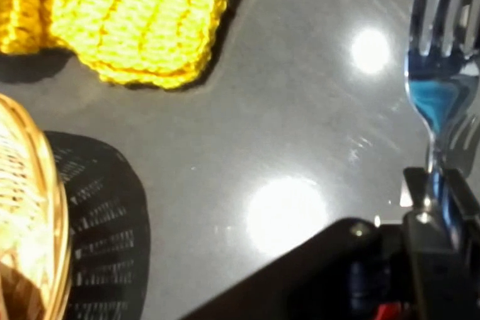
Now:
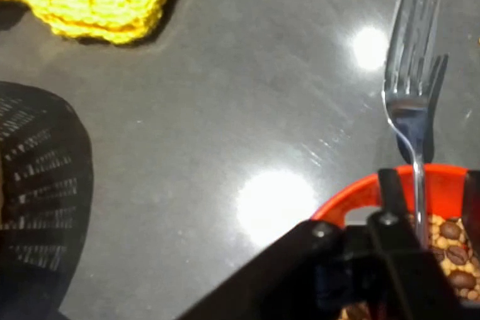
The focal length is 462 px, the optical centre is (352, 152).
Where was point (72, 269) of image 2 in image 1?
out of view
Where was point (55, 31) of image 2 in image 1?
[102, 77]
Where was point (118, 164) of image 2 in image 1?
[174, 214]
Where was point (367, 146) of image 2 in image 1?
hidden
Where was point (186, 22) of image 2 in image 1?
[234, 63]
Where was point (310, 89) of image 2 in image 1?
[366, 128]
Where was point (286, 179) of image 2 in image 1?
hidden
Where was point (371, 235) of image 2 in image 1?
on the gripper
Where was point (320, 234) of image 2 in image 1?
on the gripper
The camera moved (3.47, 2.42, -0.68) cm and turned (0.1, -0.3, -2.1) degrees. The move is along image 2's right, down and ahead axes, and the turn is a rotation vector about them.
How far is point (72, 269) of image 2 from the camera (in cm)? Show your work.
Same point in image 1: out of view, so can't triangulate
Estimated depth ≈ 25.0 cm
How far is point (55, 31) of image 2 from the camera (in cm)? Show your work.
Same point in image 1: (102, 77)
Lens distortion: small
Without the rotation = (102, 77) rotated by (-0.1, 0.3, 2.1) degrees = (108, 69)
Shift in x = 108 − 55 = 53 px
Pixels from centre = 108 − 352 = -244 px
Depth = (focal length × move right − pixels from centre × move ahead) ÷ shift = (462 × 3.47 − (-244) × (-0.68)) ÷ 53 = (1603.14 − 165.92) ÷ 53 = 1437.22 ÷ 53 = 27.1 cm
